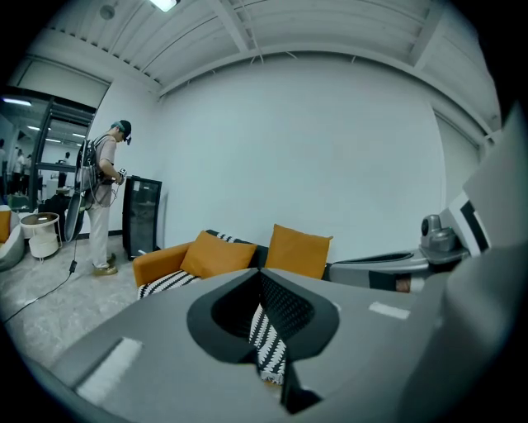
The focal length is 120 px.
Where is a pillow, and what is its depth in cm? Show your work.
Position in the image: (299, 253)
Opposite edges: (269, 245), (326, 257)
Span in pixels = sqrt((326 - 269)^2 + (257 - 245)^2) = 58 px
Actual span: about 37.7 cm
Depth = focal length * actual span / span in pixels = 120 * 37.7 / 58 = 78.0 cm
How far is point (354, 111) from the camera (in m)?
0.771
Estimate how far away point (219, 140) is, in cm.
116.9
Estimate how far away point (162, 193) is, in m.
1.464
